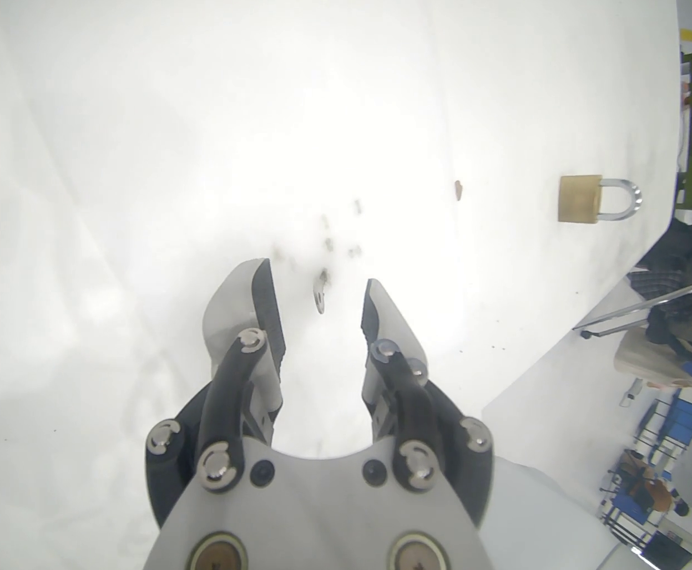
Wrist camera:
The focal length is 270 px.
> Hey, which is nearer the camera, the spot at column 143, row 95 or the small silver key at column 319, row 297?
The spot at column 143, row 95.
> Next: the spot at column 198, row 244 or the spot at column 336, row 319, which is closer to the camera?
The spot at column 198, row 244.
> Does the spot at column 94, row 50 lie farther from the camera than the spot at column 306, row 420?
No.
